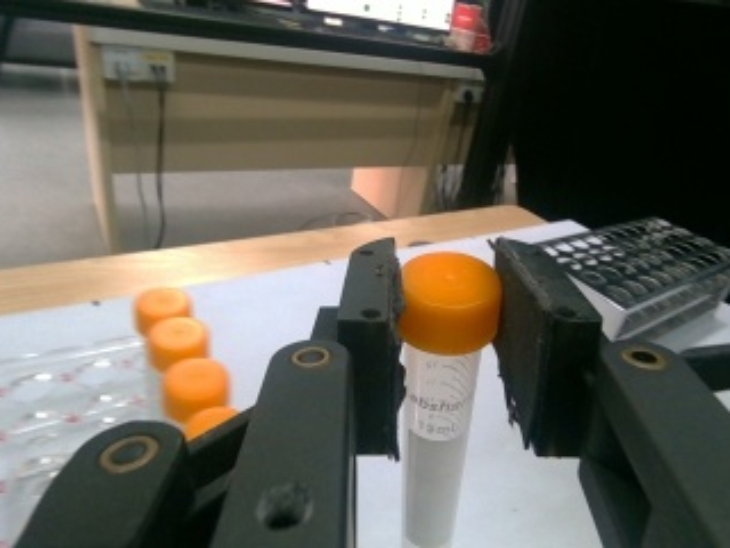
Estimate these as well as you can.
How far does the camera sit from the orange-capped tube located at [441, 377]?
[A] 0.11 metres
[B] 0.69 metres
[C] 0.20 metres
[D] 0.37 metres
-> [A] 0.11 metres
Next, the distance between the orange-capped tube located at [441, 377] and the surface at [347, 39].
[A] 2.70 metres
[B] 1.52 metres
[C] 0.85 metres
-> [B] 1.52 metres
Let me know the depth of the surface at [347, 39].
[A] 3.06 metres
[B] 1.45 metres
-> [B] 1.45 metres
closer to camera: the surface at [724, 414] or the surface at [117, 94]?
[A] the surface at [117, 94]
[B] the surface at [724, 414]
-> [B] the surface at [724, 414]
The surface at [724, 414] is how far from the surface at [117, 94]?
[A] 2.25 metres
[B] 1.56 metres
-> [B] 1.56 metres
Depth check: is the surface at [329, 167] in front of the surface at [115, 174] from the camera's point of view?
[A] Yes
[B] No
-> [B] No
